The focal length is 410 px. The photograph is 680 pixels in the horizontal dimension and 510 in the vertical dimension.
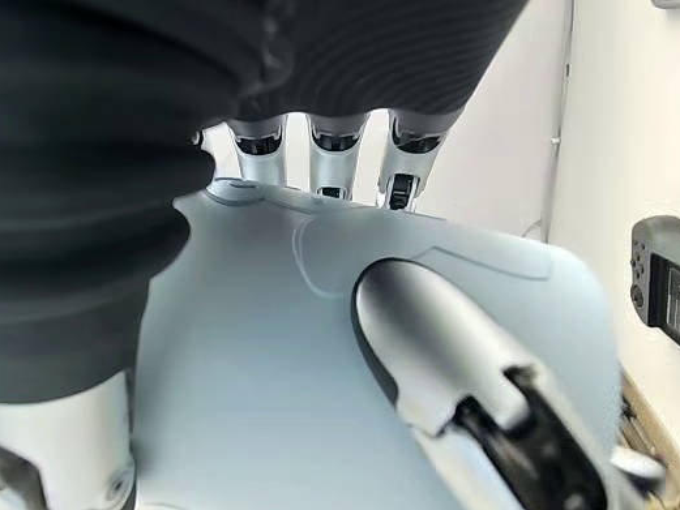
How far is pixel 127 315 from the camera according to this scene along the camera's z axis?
0.191 ft

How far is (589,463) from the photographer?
70 millimetres

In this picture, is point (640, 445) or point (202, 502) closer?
point (202, 502)

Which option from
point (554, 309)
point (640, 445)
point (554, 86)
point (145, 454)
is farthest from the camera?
point (554, 86)

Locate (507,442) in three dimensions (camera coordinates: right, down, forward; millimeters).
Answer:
(28, 32, 71)

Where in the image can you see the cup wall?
(286, 405)

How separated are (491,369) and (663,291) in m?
0.359

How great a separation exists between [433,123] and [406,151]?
2.3 centimetres

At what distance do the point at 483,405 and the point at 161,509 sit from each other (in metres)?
0.069

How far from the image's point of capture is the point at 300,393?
0.284 ft

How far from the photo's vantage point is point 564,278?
0.342 ft

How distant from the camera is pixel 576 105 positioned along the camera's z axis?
24.11 inches

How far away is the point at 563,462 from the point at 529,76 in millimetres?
640

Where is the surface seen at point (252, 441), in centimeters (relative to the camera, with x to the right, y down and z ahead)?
(-1.9, 4.0, 8.3)

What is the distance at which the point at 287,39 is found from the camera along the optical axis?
0.062m

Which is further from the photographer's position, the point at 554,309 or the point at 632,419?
the point at 632,419

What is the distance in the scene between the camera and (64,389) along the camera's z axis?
0.182 ft

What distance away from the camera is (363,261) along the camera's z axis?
0.099 meters
